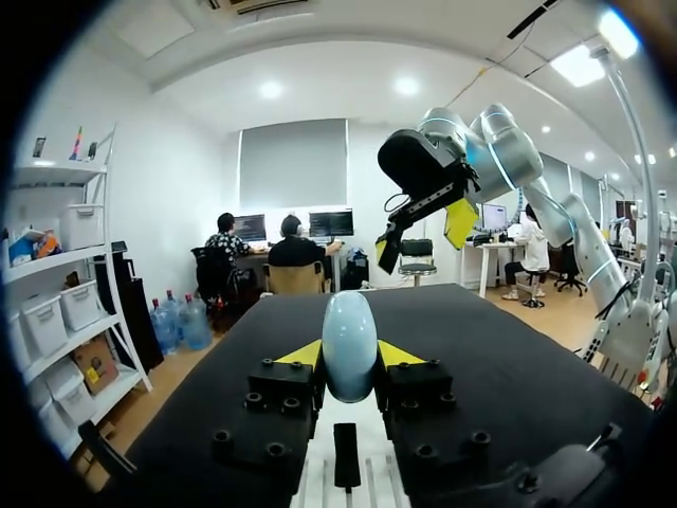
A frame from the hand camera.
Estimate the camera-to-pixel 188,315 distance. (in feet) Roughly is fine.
5
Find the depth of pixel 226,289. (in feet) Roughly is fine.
6
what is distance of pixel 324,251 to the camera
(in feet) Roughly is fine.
6
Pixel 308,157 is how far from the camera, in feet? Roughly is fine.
9
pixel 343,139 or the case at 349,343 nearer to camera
case at 349,343
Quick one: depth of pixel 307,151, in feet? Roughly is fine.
9
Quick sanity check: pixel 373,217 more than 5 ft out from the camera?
yep
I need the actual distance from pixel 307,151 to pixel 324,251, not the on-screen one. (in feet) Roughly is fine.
5
